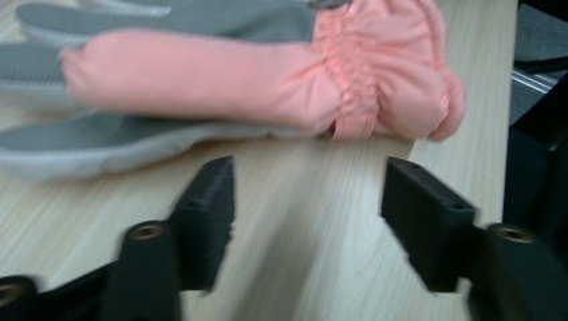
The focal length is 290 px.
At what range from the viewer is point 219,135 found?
135 mm

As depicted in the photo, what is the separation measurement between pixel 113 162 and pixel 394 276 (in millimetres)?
141

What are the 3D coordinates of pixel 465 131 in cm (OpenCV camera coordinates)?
(11.5, -1.8, 18.3)

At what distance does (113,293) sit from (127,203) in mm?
96

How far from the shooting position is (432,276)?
7.4 centimetres

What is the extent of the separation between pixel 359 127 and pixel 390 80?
0.086ft

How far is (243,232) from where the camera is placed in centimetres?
13.8

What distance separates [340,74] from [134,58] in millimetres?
87

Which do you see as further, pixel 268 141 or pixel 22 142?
pixel 268 141

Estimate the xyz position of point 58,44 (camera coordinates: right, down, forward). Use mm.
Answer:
(-107, -55, 137)

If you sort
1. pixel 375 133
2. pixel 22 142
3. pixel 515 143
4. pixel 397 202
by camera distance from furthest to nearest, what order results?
1. pixel 515 143
2. pixel 375 133
3. pixel 22 142
4. pixel 397 202

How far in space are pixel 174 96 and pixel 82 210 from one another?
7.2cm

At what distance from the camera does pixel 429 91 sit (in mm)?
134

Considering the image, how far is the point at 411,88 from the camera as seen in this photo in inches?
5.34

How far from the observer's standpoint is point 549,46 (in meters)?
1.321

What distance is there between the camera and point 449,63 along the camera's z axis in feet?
0.673

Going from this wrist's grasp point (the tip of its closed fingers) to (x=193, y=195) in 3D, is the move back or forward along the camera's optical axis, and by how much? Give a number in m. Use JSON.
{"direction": "back", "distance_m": 0.038}

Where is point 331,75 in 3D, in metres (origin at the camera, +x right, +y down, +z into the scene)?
(0.022, -0.040, 0.135)

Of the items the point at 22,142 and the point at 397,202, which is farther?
the point at 22,142

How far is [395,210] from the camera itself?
93mm

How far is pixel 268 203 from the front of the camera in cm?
14.5

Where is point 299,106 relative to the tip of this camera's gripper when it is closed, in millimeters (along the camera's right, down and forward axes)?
(-3, -31, 13)

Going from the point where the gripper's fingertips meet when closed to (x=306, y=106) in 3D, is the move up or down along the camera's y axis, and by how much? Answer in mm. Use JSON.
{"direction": "up", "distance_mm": 31}

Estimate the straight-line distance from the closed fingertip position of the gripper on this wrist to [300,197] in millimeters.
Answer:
38

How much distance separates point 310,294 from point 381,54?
0.119 meters

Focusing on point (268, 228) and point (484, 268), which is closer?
point (484, 268)

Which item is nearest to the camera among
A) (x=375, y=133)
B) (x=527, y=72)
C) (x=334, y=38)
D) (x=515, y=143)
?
(x=334, y=38)
